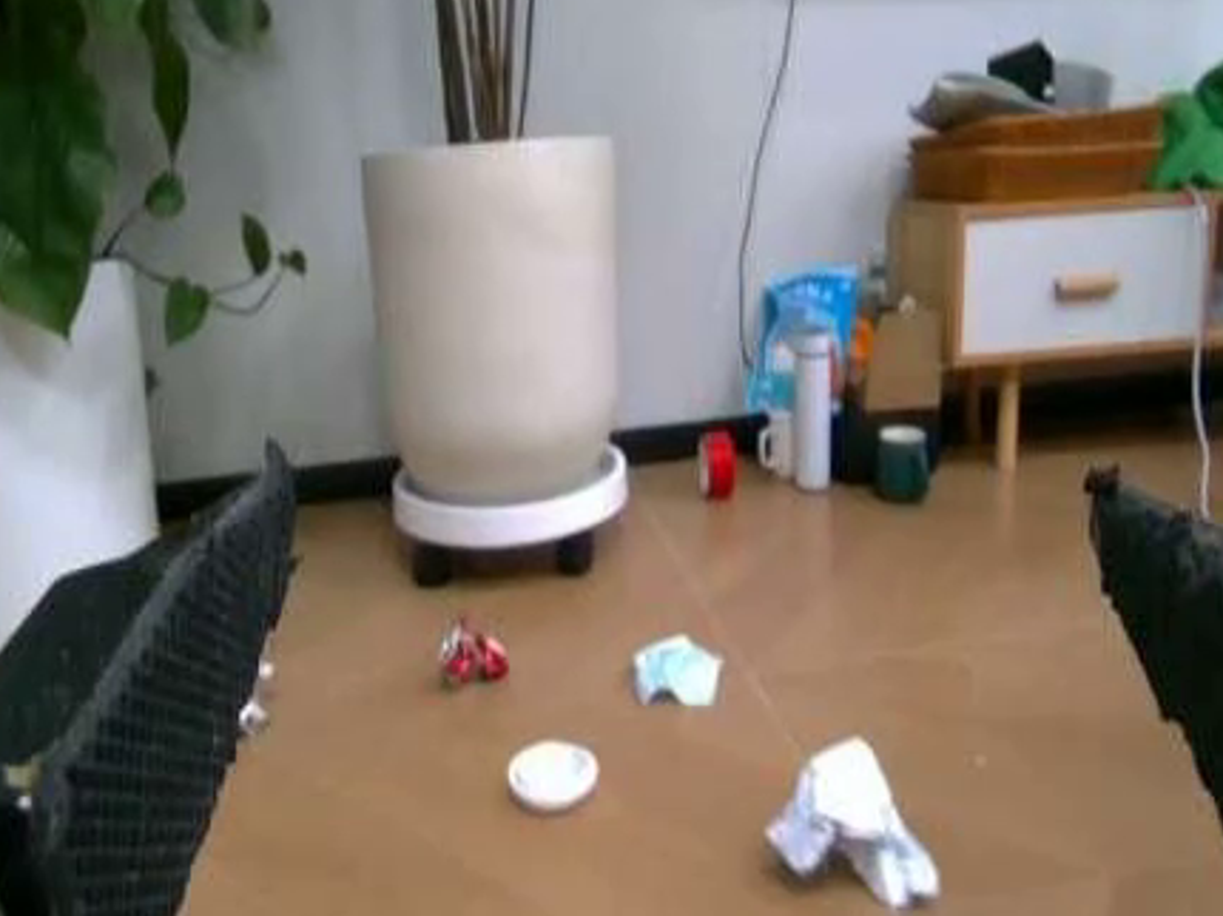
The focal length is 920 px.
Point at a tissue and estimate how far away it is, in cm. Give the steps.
Pixel: (843, 806)
Opposite edges: (794, 869), (897, 813)
Apparent size = √((897 − 794)² + (869 − 813)²) = 117 px
True size ≈ 9.9 cm
Depth = focal length × true size ÷ apparent size = 920 × 9.9 ÷ 117 = 77.8 cm
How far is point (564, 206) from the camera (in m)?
1.345
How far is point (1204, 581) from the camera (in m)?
0.103
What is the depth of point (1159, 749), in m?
0.957
